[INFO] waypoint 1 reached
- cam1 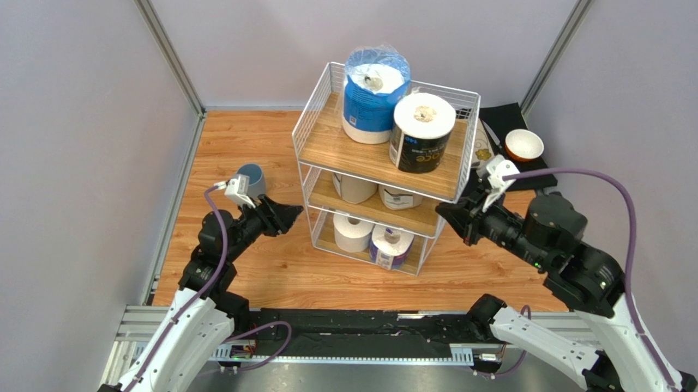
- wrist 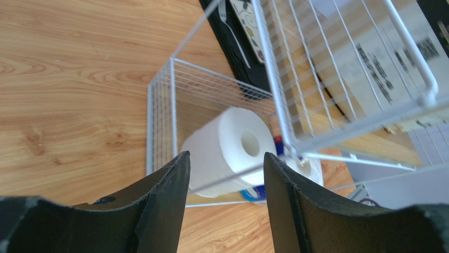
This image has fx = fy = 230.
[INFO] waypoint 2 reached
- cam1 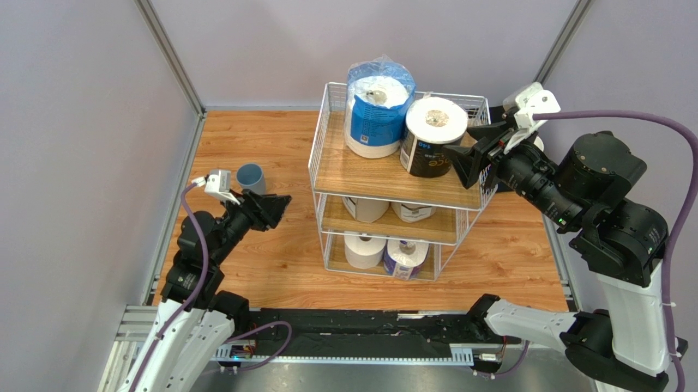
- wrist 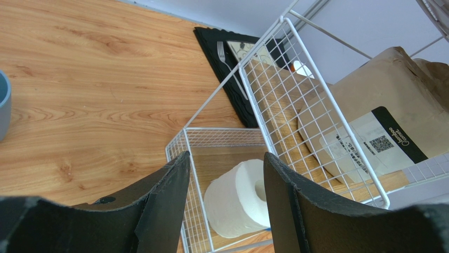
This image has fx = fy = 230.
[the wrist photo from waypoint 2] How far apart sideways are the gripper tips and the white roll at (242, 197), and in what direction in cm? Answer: I'd say 2.3 cm right.
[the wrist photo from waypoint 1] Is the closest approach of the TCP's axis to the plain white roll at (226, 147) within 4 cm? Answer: nope
